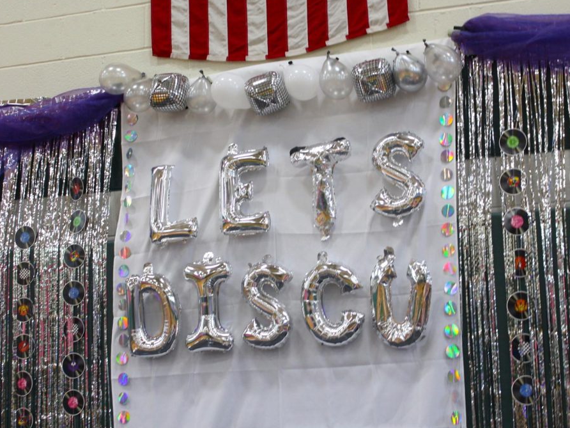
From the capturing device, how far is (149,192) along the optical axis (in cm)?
322

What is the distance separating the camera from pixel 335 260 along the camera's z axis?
2.95 m

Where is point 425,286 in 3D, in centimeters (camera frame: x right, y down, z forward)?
(43, 22, 278)

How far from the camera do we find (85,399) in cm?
316

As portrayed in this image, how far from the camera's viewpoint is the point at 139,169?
3248 millimetres

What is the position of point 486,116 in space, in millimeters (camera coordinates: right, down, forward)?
(650, -313, 2919)

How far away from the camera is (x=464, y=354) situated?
9.13 feet

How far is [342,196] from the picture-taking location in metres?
2.99

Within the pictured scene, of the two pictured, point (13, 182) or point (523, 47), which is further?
point (13, 182)

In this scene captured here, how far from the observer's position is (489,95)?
293cm

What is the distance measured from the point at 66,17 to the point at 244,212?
3.86 ft

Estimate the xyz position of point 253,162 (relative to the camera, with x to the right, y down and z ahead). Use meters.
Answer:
(-0.11, -0.17, 3.06)

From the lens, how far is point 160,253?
315 centimetres

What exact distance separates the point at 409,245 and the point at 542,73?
2.28ft

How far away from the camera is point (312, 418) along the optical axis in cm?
289

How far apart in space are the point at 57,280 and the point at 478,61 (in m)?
1.64

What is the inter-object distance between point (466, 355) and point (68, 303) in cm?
140

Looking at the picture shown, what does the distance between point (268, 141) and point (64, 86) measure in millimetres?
916

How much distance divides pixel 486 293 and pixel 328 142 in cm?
70

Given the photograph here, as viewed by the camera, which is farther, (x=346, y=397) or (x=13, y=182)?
(x=13, y=182)
